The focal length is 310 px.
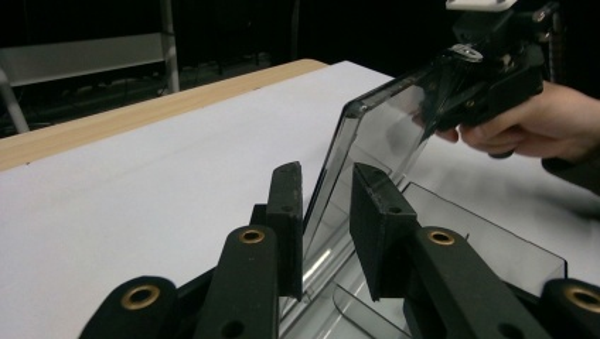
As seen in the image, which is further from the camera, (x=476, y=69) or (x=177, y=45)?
(x=177, y=45)

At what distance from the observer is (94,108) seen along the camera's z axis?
1.63 metres

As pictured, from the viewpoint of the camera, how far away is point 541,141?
28.8cm

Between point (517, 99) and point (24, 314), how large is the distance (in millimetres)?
370

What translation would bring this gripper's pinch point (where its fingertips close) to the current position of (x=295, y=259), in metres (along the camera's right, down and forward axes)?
(-0.011, 0.016, -0.034)

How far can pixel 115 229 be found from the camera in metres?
0.24

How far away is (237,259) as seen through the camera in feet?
0.21

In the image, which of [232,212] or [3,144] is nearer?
[232,212]

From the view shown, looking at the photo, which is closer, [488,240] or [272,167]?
[488,240]

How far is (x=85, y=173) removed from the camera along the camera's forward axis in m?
0.29

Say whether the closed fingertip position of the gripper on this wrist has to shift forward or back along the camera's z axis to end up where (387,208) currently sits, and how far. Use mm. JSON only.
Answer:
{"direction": "back", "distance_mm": 35}

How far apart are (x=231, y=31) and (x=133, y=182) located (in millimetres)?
2283

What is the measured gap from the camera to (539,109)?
0.834 feet

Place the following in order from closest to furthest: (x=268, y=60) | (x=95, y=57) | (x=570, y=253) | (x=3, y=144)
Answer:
(x=570, y=253), (x=3, y=144), (x=95, y=57), (x=268, y=60)

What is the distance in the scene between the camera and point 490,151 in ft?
1.00

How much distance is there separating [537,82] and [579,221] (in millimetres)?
209

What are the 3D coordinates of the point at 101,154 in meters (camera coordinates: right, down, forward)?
(-0.202, -0.015, 0.309)

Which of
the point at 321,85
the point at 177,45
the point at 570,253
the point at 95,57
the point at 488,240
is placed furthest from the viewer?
the point at 177,45

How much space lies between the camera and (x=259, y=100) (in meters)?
0.46

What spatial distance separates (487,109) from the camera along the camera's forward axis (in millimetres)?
242

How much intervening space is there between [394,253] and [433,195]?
0.694 ft

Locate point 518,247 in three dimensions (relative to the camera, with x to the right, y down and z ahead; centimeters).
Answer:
(17.1, 6.1, 23.8)

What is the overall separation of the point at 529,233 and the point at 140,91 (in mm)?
2029

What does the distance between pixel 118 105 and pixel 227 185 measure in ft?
5.60

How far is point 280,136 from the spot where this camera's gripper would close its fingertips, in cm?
28.5

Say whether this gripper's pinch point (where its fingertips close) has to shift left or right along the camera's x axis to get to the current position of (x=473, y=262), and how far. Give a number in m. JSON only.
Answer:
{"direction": "right", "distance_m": 0.026}

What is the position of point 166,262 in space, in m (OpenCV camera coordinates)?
(-0.098, 0.068, 0.225)
